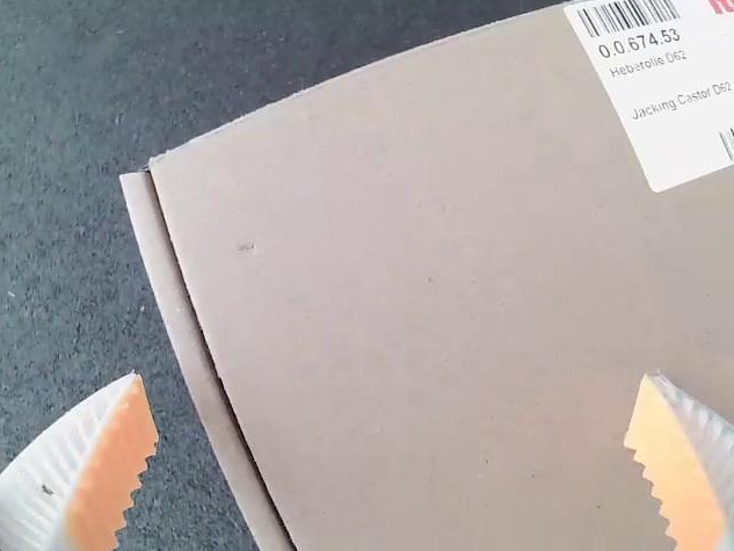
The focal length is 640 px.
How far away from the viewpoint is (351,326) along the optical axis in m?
0.122

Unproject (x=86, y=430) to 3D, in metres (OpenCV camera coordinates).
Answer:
(-0.052, 0.028, 0.105)

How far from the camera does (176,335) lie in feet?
0.404

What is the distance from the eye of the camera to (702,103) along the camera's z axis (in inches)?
4.60

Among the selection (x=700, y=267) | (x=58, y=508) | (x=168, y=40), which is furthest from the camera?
(x=168, y=40)

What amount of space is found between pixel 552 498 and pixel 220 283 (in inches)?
3.13

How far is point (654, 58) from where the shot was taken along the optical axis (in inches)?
4.64

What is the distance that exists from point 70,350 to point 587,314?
0.179 metres

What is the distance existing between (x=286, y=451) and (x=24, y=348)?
0.488ft

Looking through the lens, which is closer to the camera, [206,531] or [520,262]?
[520,262]

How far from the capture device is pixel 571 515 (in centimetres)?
11.9

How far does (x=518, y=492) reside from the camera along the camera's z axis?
0.391ft

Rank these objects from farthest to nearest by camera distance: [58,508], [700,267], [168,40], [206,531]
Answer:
1. [168,40]
2. [206,531]
3. [700,267]
4. [58,508]

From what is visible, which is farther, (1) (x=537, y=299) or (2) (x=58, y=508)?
(1) (x=537, y=299)

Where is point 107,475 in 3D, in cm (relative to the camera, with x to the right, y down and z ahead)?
(-4.8, 3.6, 10.2)

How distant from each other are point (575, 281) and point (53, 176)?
0.196 meters

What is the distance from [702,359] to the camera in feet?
0.386

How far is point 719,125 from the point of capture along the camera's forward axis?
0.382ft

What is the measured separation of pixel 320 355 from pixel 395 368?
15 mm

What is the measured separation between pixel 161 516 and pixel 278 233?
0.436 feet

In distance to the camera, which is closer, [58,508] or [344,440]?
[58,508]

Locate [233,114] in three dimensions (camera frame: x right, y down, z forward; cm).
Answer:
(-4.8, -5.7, 21.6)

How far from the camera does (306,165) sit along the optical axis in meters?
0.123
